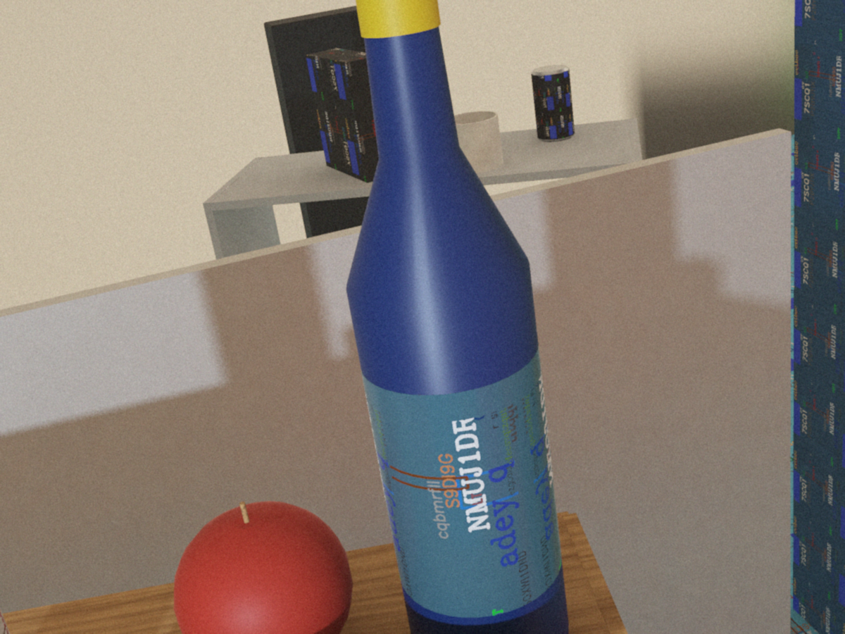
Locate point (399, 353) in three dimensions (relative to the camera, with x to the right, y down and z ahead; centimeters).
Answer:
(-0.9, 1.4, 38.9)

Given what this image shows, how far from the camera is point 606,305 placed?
41.13 inches

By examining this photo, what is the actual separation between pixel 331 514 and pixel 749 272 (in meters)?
0.517

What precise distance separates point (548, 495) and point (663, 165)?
645 millimetres

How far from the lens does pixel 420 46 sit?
0.363m

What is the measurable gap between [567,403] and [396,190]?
0.726 metres

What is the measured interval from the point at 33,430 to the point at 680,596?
77.3 centimetres

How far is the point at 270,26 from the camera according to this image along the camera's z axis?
249.8 cm

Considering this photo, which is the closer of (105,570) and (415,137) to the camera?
(415,137)

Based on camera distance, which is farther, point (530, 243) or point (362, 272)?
point (530, 243)

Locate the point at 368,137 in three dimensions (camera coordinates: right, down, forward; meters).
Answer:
(-0.089, -0.297, 1.653)

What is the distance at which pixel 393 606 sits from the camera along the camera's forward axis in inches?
20.08

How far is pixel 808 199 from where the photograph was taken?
72.50 inches

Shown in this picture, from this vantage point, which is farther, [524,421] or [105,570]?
[105,570]

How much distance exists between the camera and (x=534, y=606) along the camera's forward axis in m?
0.441

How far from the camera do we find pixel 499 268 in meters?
0.385

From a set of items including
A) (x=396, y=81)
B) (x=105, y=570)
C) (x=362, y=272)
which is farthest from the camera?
(x=105, y=570)

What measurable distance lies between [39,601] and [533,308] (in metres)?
0.750

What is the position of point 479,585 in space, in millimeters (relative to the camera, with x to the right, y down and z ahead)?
(24, 115, 427)

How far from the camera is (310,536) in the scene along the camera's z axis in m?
0.459

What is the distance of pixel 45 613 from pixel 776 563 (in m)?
0.965

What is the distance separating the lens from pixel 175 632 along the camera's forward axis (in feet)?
1.693

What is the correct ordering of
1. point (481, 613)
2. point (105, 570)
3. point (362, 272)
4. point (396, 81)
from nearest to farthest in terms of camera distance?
point (396, 81) → point (362, 272) → point (481, 613) → point (105, 570)
